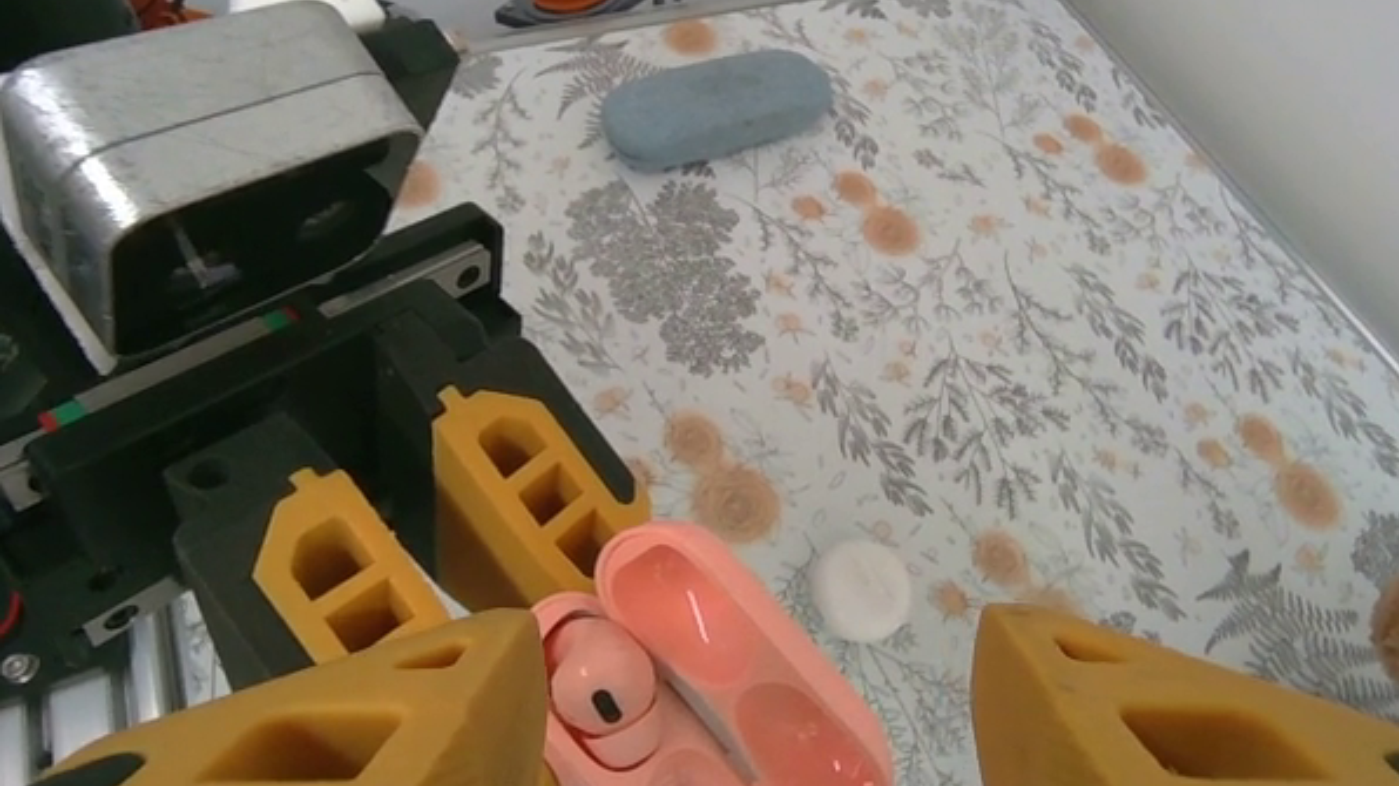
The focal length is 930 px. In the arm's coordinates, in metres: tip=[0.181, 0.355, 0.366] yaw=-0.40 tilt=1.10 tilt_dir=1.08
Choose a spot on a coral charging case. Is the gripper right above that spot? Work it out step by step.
Coral charging case: at (775, 751)
Where the gripper would land: (691, 772)
Offset right in the image ≈ 0.013 m
Offset up in the image ≈ 0.002 m
Image right, in the arm's axes = (cos(yaw), sin(yaw)) = (cos(-0.40), sin(-0.40)) = (0.921, -0.389)
Image up, in the arm's axes = (-sin(yaw), cos(yaw)) = (0.389, 0.921)
Move = offset right * image right + offset up * image up = 0.013 * (0.921, -0.389) + 0.002 * (0.389, 0.921) = (0.013, -0.003) m
New position = tip + move = (0.181, 0.355) + (0.013, -0.003) = (0.194, 0.352) m
Distance to move = sqrt(0.013^2 + (-0.003)^2) = 0.013 m
Lined up (within 0.02 m)? 0.013 < 0.02, so yes
